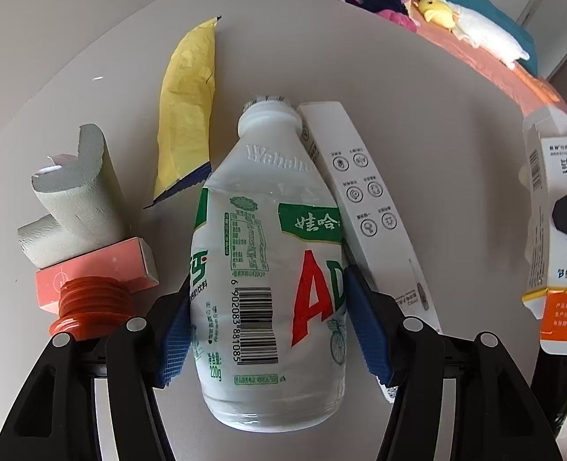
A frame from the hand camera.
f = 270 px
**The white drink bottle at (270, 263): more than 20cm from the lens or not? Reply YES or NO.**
NO

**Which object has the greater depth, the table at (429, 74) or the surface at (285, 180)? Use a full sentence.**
Of the table at (429, 74) and the surface at (285, 180), the one with the larger depth is the table at (429, 74).

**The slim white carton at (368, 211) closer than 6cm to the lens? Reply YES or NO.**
NO

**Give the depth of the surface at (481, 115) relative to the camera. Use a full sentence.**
The surface at (481, 115) appears at a camera distance of 21.0cm.

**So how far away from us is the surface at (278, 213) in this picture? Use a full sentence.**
The distance between the camera and the surface at (278, 213) comes out to 10.2cm.

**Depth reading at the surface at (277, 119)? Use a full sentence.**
The z-distance from the camera to the surface at (277, 119) is 12.3cm.

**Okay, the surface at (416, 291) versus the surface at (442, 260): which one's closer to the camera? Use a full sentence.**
Of the surface at (416, 291) and the surface at (442, 260), the camera is closer to the surface at (416, 291).

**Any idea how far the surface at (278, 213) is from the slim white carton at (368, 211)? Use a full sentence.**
The slim white carton at (368, 211) lies at a distance from the surface at (278, 213) of about 4.4cm.

